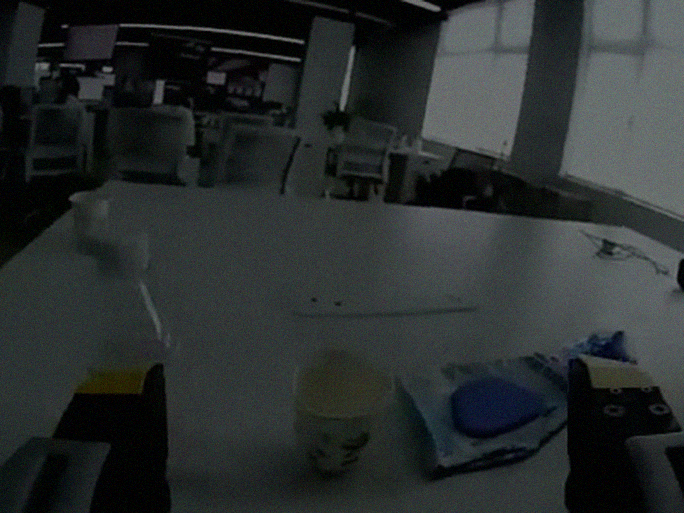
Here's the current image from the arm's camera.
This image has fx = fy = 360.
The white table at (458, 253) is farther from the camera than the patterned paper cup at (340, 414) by 1.8 ft.
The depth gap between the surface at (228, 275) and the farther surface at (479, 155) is 7.3 ft.
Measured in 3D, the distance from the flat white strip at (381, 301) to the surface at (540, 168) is 9.2 ft.
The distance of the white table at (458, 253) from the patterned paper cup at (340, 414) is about 2.0 ft.
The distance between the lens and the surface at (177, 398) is 0.9 ft.
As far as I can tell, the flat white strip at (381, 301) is 1.7 ft from the camera.
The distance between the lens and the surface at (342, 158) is 10.4 ft.
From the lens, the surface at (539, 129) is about 8.7 ft away.
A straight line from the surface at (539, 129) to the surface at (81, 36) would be 13.6 ft long.
